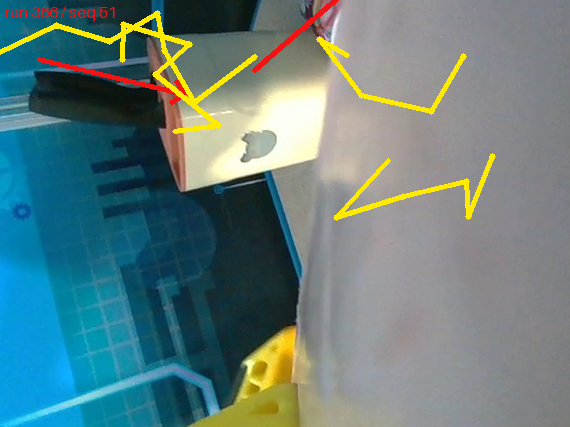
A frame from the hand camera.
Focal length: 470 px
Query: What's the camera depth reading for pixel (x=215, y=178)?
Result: Pixel (x=215, y=178) sits about 52.4 cm away.
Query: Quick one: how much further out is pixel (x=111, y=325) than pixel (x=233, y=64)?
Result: I'd say 30.8 cm.
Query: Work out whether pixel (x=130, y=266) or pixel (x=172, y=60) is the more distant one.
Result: It's pixel (x=130, y=266).
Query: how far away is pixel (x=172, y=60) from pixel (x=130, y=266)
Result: Roughly 45.9 cm.
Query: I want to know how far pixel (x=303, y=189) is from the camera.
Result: Pixel (x=303, y=189) sits about 74.0 cm away.
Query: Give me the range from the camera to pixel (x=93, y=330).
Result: It's 77.7 cm away.
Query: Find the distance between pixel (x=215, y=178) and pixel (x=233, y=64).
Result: It's about 12.2 cm.
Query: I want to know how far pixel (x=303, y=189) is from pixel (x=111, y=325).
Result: They're about 39.3 cm apart.
